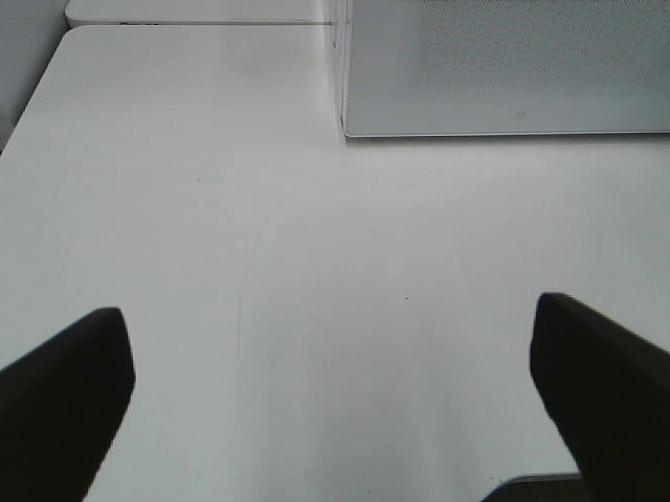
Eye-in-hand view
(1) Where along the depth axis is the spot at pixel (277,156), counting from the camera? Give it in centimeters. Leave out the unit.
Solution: 52.5
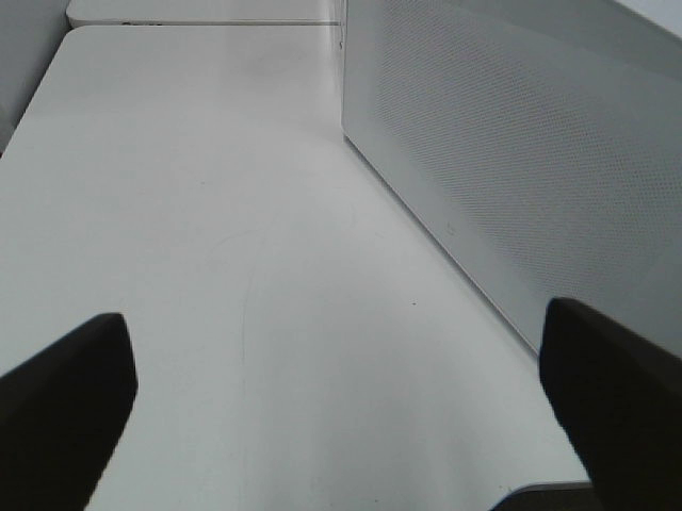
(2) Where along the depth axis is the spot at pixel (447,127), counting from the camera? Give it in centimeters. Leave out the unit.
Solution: 37.5
